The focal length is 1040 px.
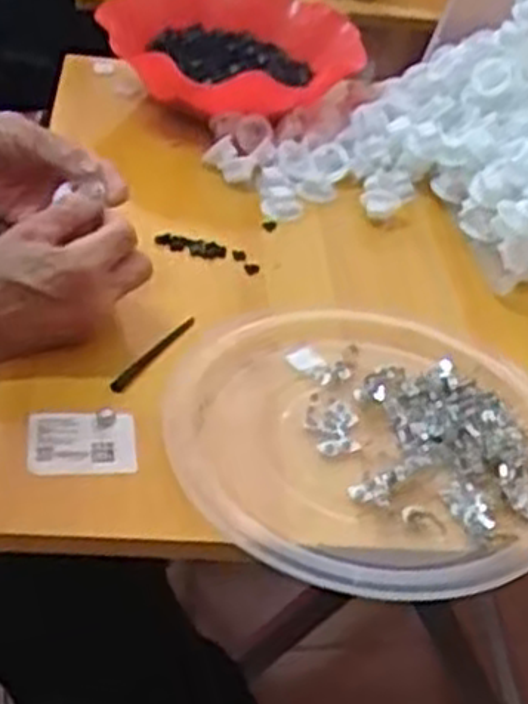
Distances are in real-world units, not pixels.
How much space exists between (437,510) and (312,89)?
0.459 m

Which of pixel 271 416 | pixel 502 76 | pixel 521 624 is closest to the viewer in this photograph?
pixel 271 416

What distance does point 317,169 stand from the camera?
2.786 feet

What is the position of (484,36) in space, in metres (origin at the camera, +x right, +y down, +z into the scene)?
(0.190, -0.272, 0.906)

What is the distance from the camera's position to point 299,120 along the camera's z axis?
2.934ft

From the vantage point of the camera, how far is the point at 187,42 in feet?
3.243

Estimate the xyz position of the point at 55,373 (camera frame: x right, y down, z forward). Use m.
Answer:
(-0.124, 0.013, 0.621)

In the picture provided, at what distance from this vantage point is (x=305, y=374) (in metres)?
0.641

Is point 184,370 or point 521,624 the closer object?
point 184,370

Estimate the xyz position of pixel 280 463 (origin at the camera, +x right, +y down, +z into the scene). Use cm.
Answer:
(0.9, 6.3, 58.2)

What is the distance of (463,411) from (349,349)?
0.085m

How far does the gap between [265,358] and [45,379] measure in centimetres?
13.6

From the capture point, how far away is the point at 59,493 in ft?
1.803

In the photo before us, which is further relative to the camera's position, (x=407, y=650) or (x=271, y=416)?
(x=407, y=650)

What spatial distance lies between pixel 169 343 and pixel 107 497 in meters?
0.138

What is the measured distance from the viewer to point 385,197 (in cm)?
81.9

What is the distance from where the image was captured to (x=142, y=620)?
699 millimetres

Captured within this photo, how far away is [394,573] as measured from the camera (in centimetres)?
51.2

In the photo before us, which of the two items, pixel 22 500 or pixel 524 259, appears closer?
pixel 22 500

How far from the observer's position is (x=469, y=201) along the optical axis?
0.798m

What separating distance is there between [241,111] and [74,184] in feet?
0.859

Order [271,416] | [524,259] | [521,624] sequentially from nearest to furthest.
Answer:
[271,416] → [524,259] → [521,624]

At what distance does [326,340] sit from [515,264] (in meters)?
0.169
